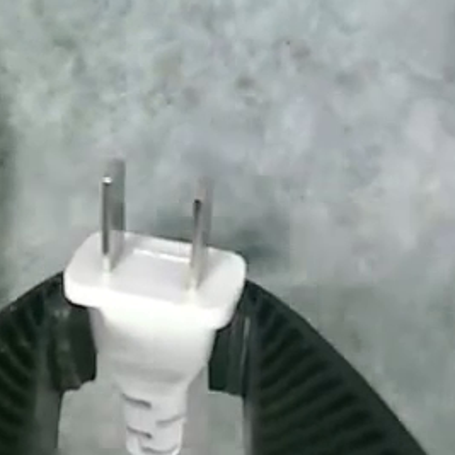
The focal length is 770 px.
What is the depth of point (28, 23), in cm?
12.0
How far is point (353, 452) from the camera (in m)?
0.09
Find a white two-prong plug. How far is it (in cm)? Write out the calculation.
Pixel: (159, 295)
Edge pixels: (66, 280), (212, 337)
Span in pixels = sqrt((212 - 66)^2 + (337 - 280)^2) = 157 px
Real span: about 2.4 cm
Depth = focal length * real span / span in pixels = 770 * 2.4 / 157 = 11.8 cm
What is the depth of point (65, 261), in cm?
14.2
